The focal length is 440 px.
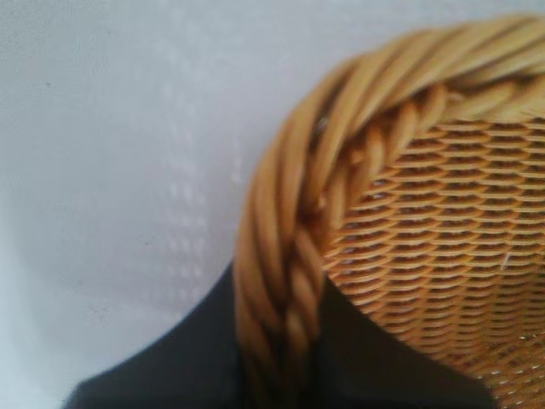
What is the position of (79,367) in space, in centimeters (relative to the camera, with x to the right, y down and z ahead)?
(-7.9, 7.0, 18.0)

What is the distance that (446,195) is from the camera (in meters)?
0.172

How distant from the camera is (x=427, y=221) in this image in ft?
0.569

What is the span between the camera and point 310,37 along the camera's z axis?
0.149m

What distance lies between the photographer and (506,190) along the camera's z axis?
0.591 feet

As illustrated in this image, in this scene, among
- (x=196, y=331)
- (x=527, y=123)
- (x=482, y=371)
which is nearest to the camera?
(x=196, y=331)

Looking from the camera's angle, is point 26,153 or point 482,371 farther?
point 482,371

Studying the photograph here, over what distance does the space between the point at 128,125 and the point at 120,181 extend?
2.1 centimetres

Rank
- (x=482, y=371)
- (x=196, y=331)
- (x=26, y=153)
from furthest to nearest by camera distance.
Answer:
1. (x=482, y=371)
2. (x=26, y=153)
3. (x=196, y=331)

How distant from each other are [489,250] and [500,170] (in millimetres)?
36

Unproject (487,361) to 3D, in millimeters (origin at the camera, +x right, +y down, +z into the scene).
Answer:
(97, 76, 203)

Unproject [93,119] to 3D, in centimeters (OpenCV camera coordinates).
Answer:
(-6.1, -2.5, 14.9)

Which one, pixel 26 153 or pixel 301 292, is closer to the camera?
pixel 301 292

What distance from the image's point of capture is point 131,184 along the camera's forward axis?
0.524 feet

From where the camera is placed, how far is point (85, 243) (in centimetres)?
16.3

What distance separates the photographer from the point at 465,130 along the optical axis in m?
0.165

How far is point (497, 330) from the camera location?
0.203 metres

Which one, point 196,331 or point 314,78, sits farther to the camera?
point 314,78

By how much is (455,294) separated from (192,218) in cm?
11.5

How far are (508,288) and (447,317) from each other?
3.2 cm

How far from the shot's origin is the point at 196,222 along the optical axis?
172 millimetres

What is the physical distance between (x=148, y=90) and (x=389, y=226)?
0.100 metres

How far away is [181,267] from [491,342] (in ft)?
0.472
